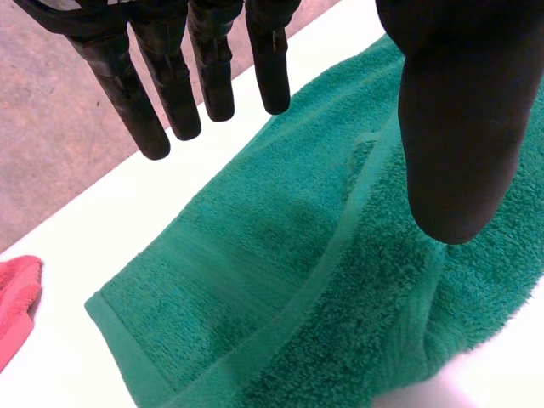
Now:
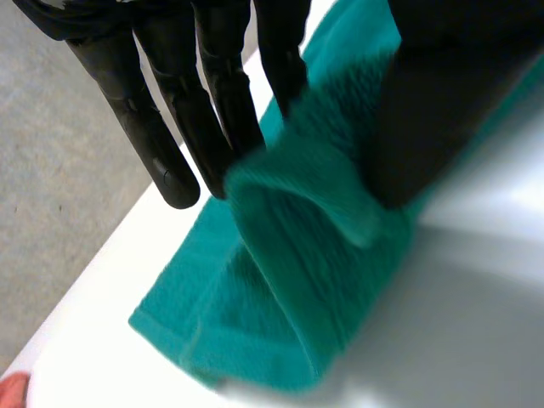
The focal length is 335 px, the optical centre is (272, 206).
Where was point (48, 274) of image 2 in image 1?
[67, 170]
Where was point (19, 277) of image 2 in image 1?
[38, 163]
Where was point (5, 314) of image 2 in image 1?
[14, 196]
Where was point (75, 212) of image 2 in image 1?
[111, 113]
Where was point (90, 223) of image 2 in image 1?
[123, 129]
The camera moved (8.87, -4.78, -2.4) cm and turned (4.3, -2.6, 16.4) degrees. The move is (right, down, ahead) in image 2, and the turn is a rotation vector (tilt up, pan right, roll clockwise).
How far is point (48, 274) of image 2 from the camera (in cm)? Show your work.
Same point in image 1: (67, 170)
Lens distortion: small
With the camera's turn undone = (67, 170) rotated by (-4.3, 2.6, -16.4) degrees = (89, 251)
Shift in x = 89 - 48 = 41 px
Pixels from centre = 89 - 272 = -183 px
Depth = (focal length * move right - pixels from centre * move ahead) / shift = (335 * 8.87 - (-183) * (-2.4)) / 41 = (2971.45 - 439.2) / 41 = 2532.25 / 41 = 61.8 cm
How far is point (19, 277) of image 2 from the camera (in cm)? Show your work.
Same point in image 1: (38, 163)
Lens distortion: small
With the camera's turn undone = (38, 163) rotated by (-4.3, 2.6, -16.4) degrees = (61, 252)
Shift in x = 61 - 19 = 42 px
Pixels from centre = 61 - 272 = -211 px
Depth = (focal length * move right - pixels from centre * move ahead) / shift = (335 * 8.87 - (-211) * (-2.4)) / 42 = (2971.45 - 506.4) / 42 = 2465.05 / 42 = 58.7 cm
